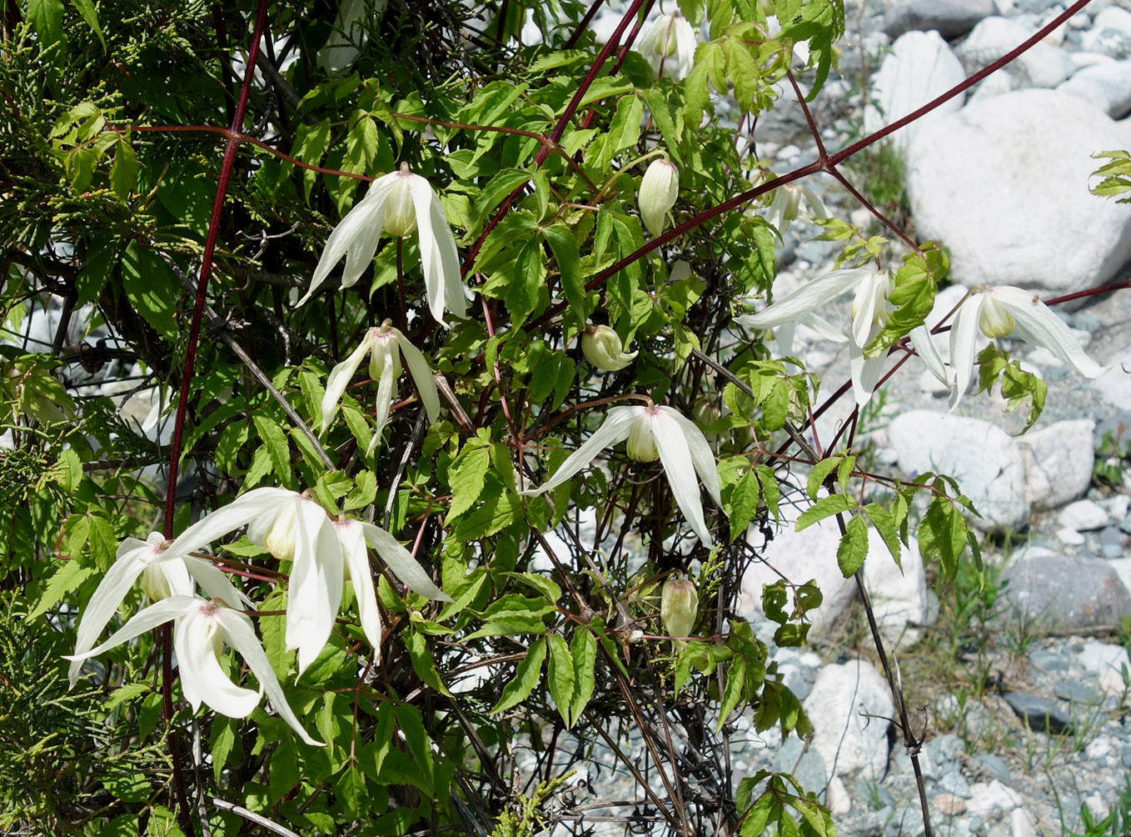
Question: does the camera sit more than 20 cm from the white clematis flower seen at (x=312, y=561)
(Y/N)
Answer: Y

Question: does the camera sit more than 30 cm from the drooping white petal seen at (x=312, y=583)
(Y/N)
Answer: Y

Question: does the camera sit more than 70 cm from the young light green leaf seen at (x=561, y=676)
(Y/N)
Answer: N

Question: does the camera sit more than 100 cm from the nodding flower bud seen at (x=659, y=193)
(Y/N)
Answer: N

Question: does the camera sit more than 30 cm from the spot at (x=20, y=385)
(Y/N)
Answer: Y

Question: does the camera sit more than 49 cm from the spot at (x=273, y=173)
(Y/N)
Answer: Y

